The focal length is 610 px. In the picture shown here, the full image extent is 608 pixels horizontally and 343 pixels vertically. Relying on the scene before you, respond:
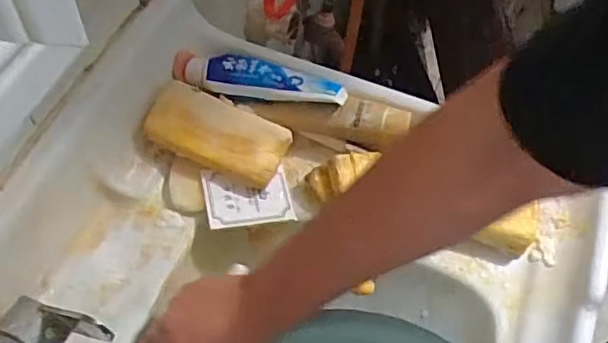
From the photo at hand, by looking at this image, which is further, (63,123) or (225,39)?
(225,39)

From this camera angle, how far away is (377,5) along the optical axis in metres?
1.63

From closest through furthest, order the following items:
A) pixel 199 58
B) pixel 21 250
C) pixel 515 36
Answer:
1. pixel 21 250
2. pixel 199 58
3. pixel 515 36

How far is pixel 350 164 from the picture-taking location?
55.7 centimetres

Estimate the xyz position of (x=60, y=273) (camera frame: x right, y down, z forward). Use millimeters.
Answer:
(-205, 86, 511)

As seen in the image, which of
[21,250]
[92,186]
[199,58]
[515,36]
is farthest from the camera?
[515,36]

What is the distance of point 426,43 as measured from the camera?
1.63 m

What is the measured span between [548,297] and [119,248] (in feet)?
1.26

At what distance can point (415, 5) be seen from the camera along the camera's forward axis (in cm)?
167.7

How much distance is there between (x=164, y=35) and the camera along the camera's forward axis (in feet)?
1.93

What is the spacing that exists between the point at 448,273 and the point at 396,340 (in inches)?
5.27

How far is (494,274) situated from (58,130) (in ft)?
1.30

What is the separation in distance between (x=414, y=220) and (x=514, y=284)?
0.20 m

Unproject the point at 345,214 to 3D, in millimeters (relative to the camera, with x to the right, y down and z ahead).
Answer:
(28, 29, 413)

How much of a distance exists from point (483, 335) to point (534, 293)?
0.06 meters

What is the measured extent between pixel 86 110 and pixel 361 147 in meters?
0.25

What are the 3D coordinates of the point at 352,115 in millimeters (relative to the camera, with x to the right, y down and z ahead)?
(45, -52, 569)

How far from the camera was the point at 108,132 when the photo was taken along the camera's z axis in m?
0.53

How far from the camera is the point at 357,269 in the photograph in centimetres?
42.6

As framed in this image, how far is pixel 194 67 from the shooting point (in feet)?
1.98

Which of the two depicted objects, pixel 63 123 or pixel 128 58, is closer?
pixel 63 123

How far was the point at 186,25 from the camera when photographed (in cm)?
60.0

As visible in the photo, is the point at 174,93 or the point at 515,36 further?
the point at 515,36
